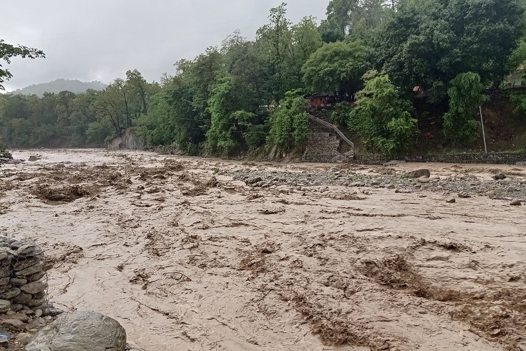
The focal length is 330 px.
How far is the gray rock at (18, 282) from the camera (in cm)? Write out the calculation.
Opposite edges: (10, 281), (27, 282)
Actual size: about 23.7 cm
Size in pixels = sqrt((27 - 10)^2 + (282 - 281)^2) = 17 px
Distance from the camera = focal length * actual size / size in pixels = 330 * 23.7 / 17 = 460.1 cm
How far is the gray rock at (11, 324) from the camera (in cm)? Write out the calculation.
Opposite edges: (1, 321), (24, 327)
Actual size: about 28.0 cm
Size in pixels = sqrt((24 - 1)^2 + (327 - 321)^2) = 24 px
Distance from the camera = focal length * actual size / size in pixels = 330 * 28.0 / 24 = 385.0 cm
